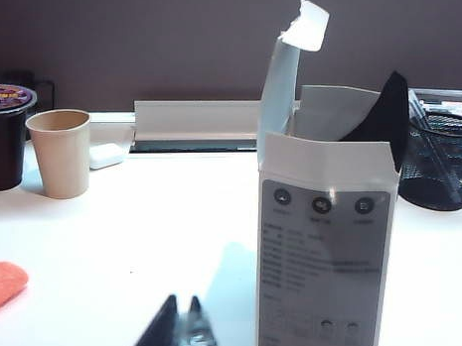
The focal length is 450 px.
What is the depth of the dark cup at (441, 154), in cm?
57.3
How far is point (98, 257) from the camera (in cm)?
45.0
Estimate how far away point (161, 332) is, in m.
0.085
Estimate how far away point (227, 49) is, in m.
0.760
